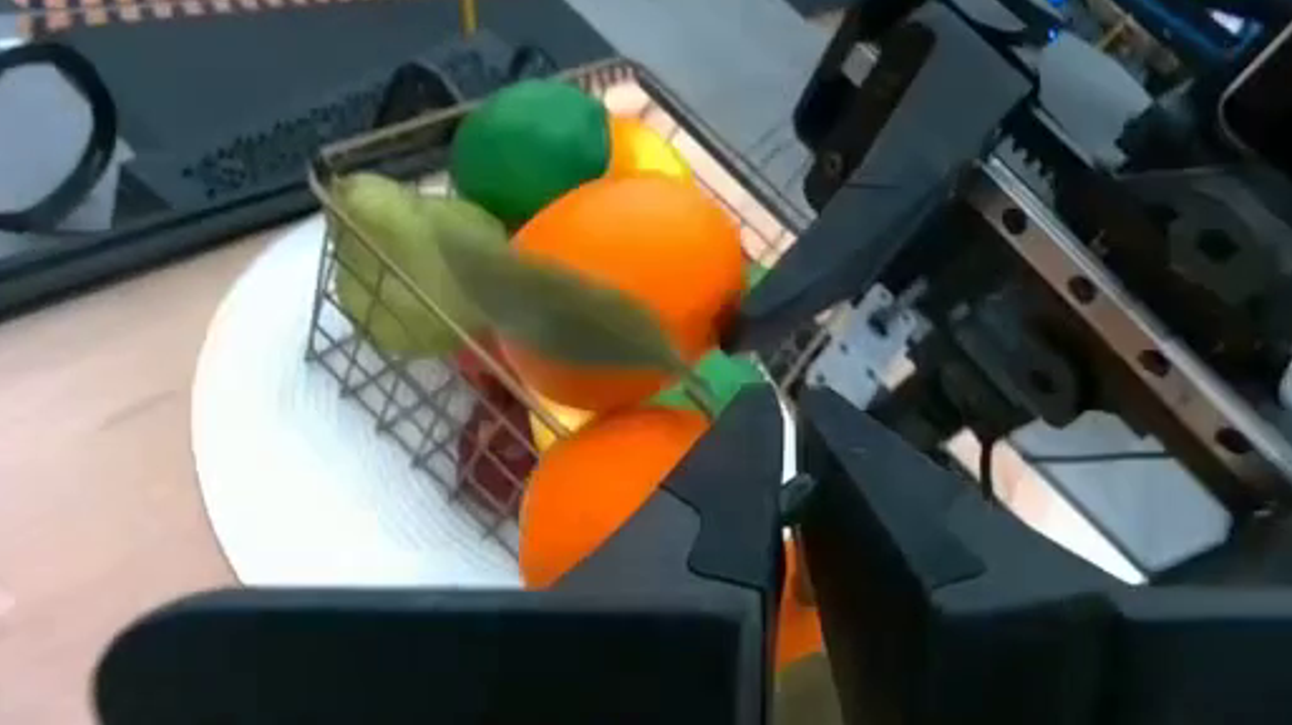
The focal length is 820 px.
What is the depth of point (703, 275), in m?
0.136
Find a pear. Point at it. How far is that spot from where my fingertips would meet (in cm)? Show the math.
Where the fingertips would meet: pixel (782, 430), depth ≈ 11.0 cm
Pear: pixel (401, 217), depth ≈ 34.6 cm
Forward = object depth - fingertip depth = 34.6 - 11.0 = 23.6 cm
Right of the fingertips ≈ -14.0 cm
Down from the fingertips ≈ -4.9 cm
Total distance = √(forward² + right² + down²) = √(23.6² + (-14.0)² + (-4.9)²) = 27.9 cm
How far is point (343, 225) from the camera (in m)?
0.338
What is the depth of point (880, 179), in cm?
15.1
